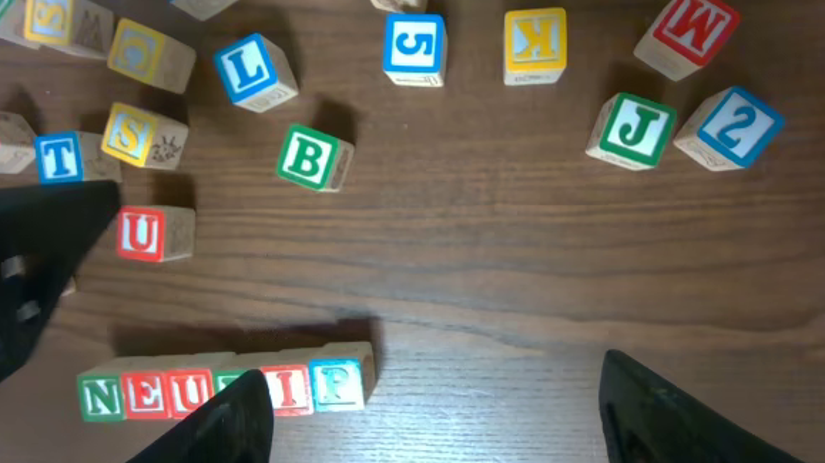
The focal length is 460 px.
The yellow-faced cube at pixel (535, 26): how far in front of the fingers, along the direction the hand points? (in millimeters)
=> The yellow-faced cube at pixel (535, 26) is 180 millimeters ahead.
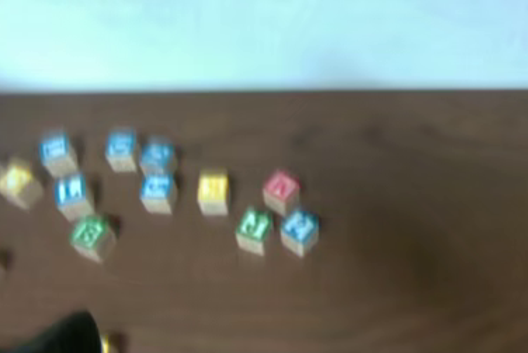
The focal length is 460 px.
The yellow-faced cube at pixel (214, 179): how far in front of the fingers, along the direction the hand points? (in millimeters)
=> The yellow-faced cube at pixel (214, 179) is 383 millimeters ahead.
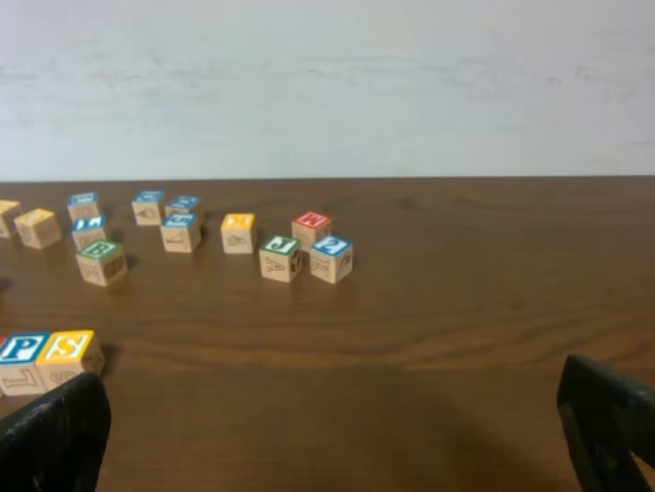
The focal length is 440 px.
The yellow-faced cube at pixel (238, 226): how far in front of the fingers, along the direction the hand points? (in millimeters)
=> The yellow-faced cube at pixel (238, 226) is 338 millimeters ahead.
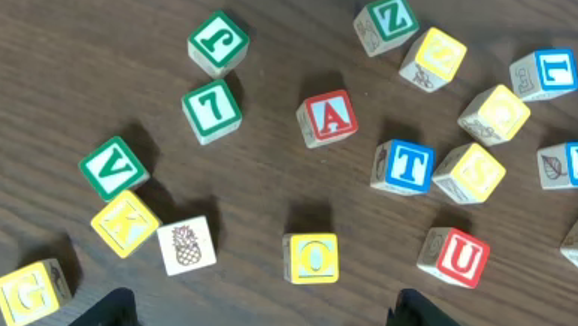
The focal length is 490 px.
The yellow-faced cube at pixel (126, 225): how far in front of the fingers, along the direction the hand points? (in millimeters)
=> The yellow-faced cube at pixel (126, 225) is 170 millimeters ahead.
